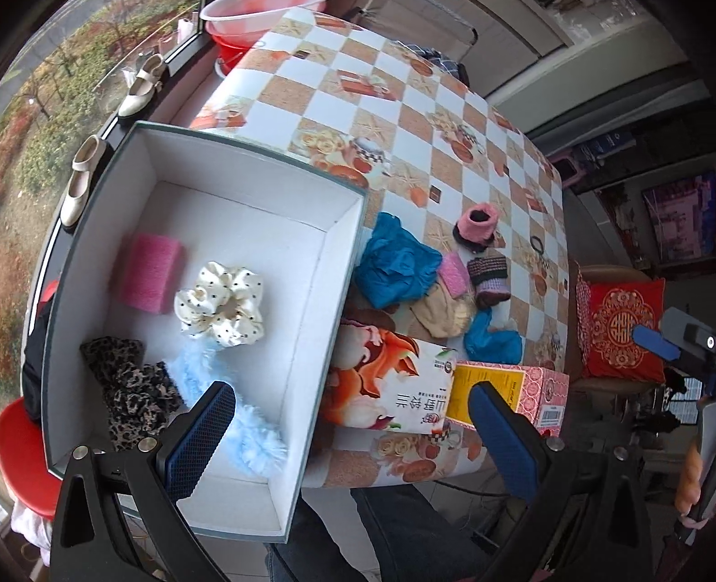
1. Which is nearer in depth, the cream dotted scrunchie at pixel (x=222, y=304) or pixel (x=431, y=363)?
the cream dotted scrunchie at pixel (x=222, y=304)
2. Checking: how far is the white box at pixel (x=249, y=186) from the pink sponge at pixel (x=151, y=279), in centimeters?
approximately 12.2 centimeters
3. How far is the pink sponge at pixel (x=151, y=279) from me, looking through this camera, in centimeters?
approximately 19.7 centimeters
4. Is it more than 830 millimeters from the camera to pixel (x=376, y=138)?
no
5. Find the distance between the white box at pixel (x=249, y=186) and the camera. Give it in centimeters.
approximately 22.8 centimeters
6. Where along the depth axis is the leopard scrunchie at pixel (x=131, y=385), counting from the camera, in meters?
approximately 0.158 meters
